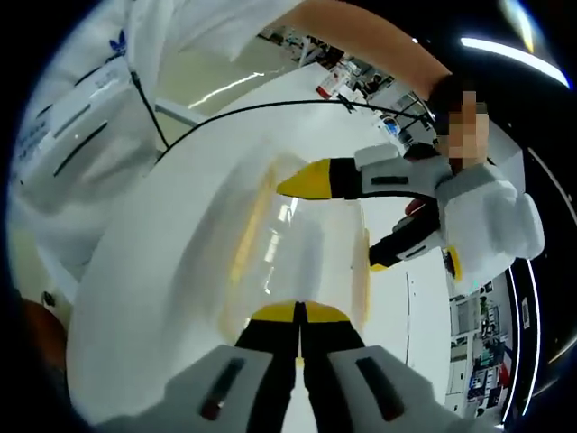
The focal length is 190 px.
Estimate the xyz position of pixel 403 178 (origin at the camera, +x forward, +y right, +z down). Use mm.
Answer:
(119, 76, -29)

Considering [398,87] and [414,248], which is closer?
[414,248]

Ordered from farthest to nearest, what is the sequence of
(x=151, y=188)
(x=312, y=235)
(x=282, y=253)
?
(x=312, y=235)
(x=282, y=253)
(x=151, y=188)

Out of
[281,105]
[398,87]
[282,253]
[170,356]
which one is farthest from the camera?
[398,87]

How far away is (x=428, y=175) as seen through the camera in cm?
11.0

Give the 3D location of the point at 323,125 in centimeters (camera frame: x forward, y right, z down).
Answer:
(51.1, 7.4, -27.6)

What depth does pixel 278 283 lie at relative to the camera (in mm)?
215

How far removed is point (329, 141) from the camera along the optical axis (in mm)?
483

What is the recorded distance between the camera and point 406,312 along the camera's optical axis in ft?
1.216

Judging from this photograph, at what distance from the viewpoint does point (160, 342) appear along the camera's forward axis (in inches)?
4.28

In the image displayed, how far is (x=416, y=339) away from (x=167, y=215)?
0.597 metres

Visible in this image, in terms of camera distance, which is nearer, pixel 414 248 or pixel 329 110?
pixel 414 248

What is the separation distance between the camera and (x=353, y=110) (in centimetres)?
92.3

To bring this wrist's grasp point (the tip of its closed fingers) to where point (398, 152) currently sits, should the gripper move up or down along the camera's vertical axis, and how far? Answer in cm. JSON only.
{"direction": "up", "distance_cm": 10.3}

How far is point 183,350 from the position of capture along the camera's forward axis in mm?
119

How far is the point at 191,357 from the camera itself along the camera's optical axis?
0.394 ft

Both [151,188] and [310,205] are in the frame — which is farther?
[310,205]

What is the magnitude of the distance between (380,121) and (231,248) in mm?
1356

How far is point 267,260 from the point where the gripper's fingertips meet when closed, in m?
0.105

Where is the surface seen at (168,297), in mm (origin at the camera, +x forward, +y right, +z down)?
(135, -121, 73)

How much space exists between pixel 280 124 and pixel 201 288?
0.349 meters

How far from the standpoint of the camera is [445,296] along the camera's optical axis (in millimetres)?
683

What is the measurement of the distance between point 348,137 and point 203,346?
67.5 centimetres

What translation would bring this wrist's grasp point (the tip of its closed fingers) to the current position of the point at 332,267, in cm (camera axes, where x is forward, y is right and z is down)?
(15.5, 4.1, 1.9)

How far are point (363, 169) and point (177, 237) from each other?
7.23 inches

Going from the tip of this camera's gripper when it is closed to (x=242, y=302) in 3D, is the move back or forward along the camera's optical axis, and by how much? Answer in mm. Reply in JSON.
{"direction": "forward", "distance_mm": 52}

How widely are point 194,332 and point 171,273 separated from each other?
60mm
